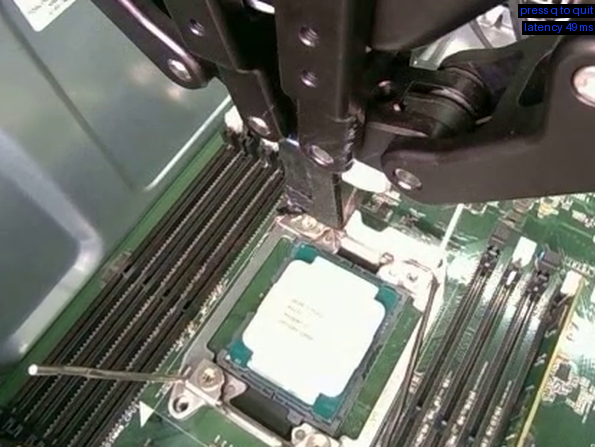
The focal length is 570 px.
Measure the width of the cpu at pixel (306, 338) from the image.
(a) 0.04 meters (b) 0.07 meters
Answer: a
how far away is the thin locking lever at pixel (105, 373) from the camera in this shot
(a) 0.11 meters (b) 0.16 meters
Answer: b
